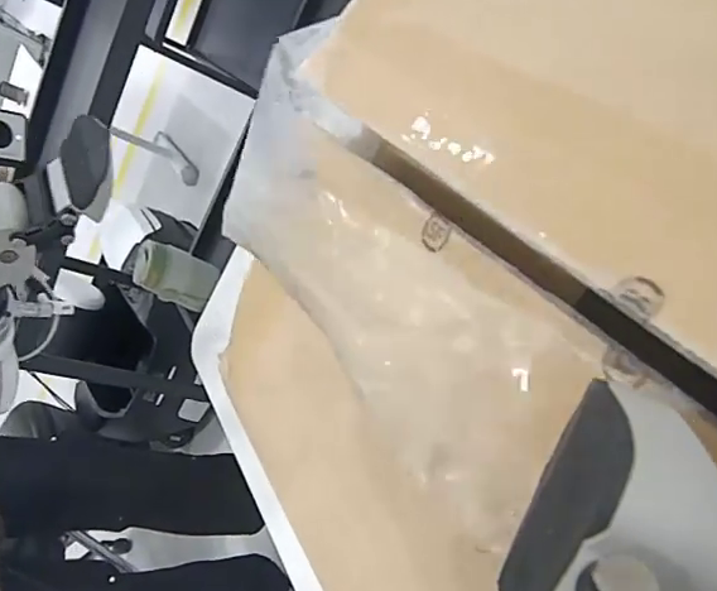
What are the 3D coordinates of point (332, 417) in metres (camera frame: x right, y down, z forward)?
(-0.010, 0.043, 0.200)

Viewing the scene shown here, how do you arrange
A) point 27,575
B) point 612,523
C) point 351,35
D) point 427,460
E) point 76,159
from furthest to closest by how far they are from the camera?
point 27,575, point 76,159, point 351,35, point 427,460, point 612,523

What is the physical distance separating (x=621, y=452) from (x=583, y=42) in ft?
0.343

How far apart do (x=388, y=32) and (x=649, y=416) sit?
0.155 m

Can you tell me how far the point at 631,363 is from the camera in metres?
0.125

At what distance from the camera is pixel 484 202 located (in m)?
0.147

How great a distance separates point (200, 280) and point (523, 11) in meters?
0.883

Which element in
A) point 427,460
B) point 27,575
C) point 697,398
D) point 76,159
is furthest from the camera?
point 27,575

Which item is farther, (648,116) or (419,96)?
(419,96)

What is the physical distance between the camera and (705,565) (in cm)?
7.7

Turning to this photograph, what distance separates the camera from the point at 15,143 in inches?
15.67

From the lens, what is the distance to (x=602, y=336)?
13.0cm

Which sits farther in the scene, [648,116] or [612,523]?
[648,116]

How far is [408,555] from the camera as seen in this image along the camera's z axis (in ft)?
0.536

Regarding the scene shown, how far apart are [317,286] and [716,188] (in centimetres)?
11.9

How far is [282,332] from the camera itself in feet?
0.764

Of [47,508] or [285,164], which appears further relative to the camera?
[47,508]

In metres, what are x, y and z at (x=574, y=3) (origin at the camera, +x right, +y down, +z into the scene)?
(0.052, -0.070, 0.159)

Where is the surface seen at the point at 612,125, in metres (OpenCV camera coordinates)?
(0.053, -0.034, 0.136)

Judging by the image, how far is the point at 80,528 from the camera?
817mm

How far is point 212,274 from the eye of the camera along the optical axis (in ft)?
3.296

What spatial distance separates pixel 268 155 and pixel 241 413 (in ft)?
0.344

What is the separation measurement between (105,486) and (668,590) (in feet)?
2.921
